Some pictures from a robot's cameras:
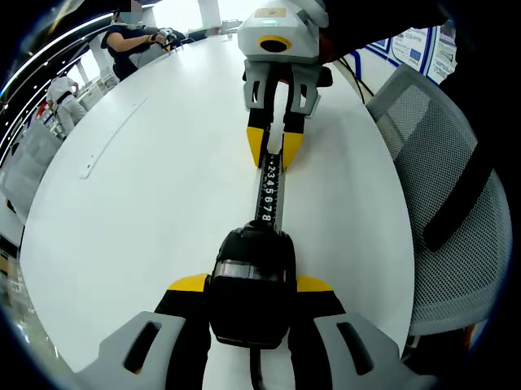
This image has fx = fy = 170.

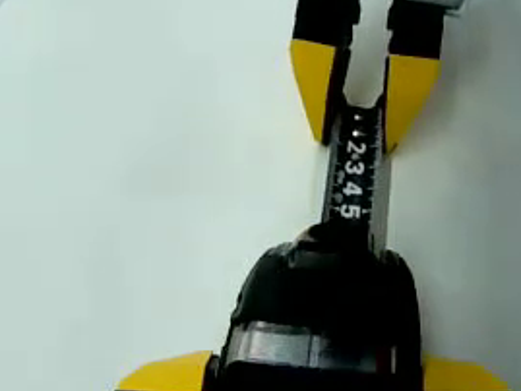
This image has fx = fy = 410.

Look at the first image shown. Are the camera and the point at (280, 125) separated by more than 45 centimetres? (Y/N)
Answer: N
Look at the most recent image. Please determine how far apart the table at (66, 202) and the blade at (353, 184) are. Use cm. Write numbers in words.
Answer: Sixteen centimetres
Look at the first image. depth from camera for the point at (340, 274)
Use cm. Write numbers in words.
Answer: Fifteen centimetres
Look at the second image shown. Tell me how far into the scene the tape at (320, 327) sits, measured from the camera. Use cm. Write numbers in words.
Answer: Eight centimetres
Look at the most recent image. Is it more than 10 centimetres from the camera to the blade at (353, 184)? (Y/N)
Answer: Y
